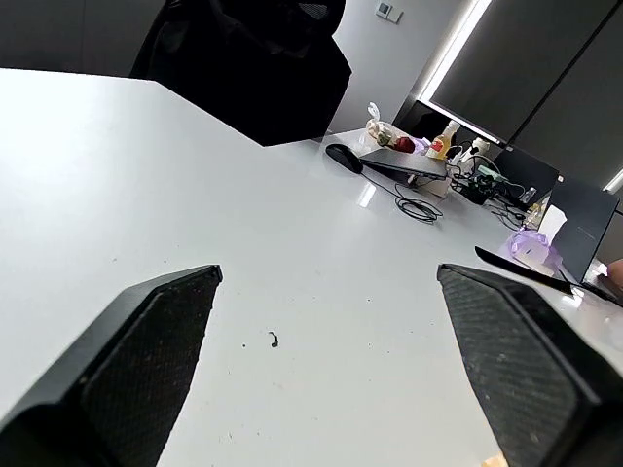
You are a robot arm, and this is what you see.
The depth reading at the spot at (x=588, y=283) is seventy-six centimetres.
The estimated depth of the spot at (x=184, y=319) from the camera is eight centimetres.
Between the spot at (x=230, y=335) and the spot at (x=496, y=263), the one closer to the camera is the spot at (x=230, y=335).
